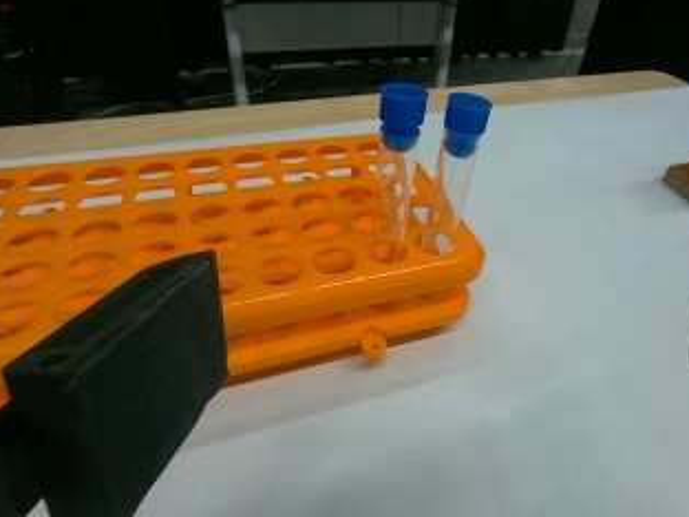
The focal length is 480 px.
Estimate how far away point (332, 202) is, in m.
0.232
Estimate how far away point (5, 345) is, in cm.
15.4
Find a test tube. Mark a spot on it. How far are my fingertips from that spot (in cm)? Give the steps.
Where the fingertips would meet: at (453, 284), depth ≈ 11.4 cm
Test tube: at (469, 107), depth ≈ 16.7 cm
Ahead = object depth − fingertip depth = 16.7 − 11.4 = 5.3 cm
Right of the fingertips ≈ 1.0 cm
Down from the fingertips ≈ -5.8 cm
Straight-line distance = √(ahead² + right² + down²) = √(5.3² + 1.0² + (-5.8)²) = 7.9 cm
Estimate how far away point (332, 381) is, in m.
0.210
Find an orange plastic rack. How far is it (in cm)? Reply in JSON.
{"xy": [60, 226], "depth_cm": 20.0}
